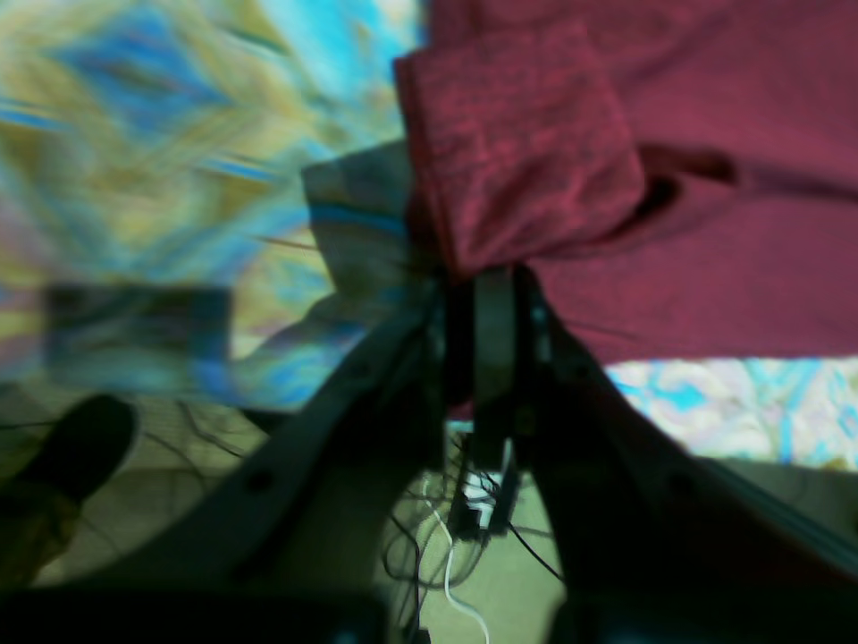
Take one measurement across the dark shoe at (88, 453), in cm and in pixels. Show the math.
Physical size ≈ 11.2 cm
Edge pixels: (53, 427), (113, 471)
Size in pixels = √((113 - 53)² + (471 - 427)²) = 74 px
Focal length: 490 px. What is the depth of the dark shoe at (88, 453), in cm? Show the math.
Depth = focal length × physical size / size in pixels = 490 × 11.2 / 74 = 74.2 cm
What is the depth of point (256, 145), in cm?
14.4
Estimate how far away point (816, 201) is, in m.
0.190
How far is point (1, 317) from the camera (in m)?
0.133
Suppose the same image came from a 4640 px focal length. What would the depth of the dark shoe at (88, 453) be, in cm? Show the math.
Depth = focal length × physical size / size in pixels = 4640 × 11.2 / 74 = 702.3 cm
